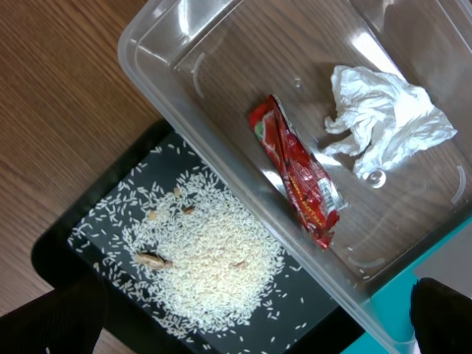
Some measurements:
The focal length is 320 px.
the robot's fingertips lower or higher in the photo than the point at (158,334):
Higher
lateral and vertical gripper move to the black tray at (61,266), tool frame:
Left: 18.6 cm, down: 13.2 cm
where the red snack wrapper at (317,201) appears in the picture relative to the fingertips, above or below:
Above
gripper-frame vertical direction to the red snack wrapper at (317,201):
Down
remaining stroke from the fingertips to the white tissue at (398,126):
18.0 cm
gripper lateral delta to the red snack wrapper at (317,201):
Right: 5.0 cm
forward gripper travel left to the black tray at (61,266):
15.7 cm
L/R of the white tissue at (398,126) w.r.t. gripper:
Right
